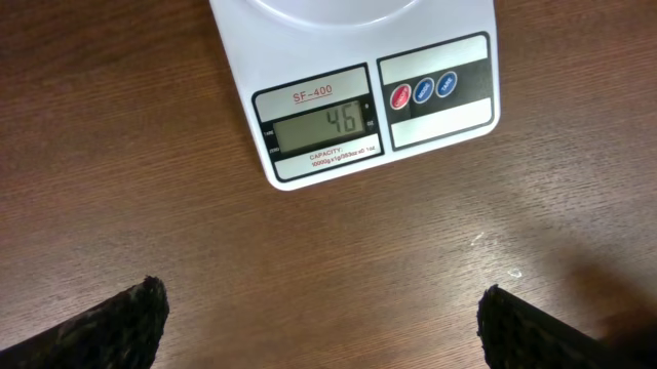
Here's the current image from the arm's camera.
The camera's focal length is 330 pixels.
Prompt: Identify whether the white digital scale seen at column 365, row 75 is left or right of the gripper in the image. Tell me briefly.
Response: Right, judging by the image.

Prompt: In the tool frame, where vertically is the grey display compared with the gripper's line of pointing in centimeters? Tell me briefly.
Response: Offset is 1.9 centimetres up.

Prompt: Give the up/down error between the gripper's forward axis and the white digital scale, measured in the wrist camera view. [centimeters] Tell me briefly.
Response: I'd say 4.5 centimetres up.

Prompt: Sideways distance, fingertips to the grey display in centimeters? Tell me briefly.
Response: Just about 0.3 centimetres right.

